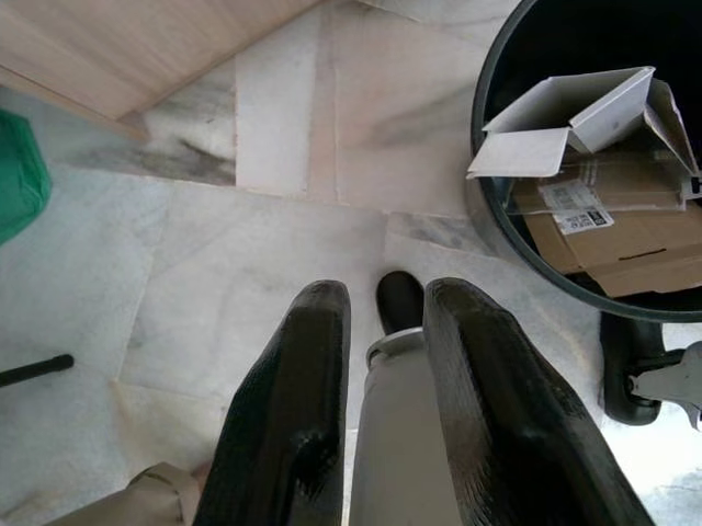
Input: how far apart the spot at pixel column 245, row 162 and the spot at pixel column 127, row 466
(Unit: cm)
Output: About 49.3 cm.
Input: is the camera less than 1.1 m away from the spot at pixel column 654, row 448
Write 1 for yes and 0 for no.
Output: 1
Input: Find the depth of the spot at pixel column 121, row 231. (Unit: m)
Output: The spot at pixel column 121, row 231 sits about 0.687 m away.
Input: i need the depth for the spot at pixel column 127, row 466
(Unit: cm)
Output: Somewhere near 67.1 cm.
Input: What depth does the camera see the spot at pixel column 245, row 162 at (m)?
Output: The spot at pixel column 245, row 162 sits about 0.663 m away.
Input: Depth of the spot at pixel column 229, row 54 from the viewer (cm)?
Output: I'd say 66.2 cm.
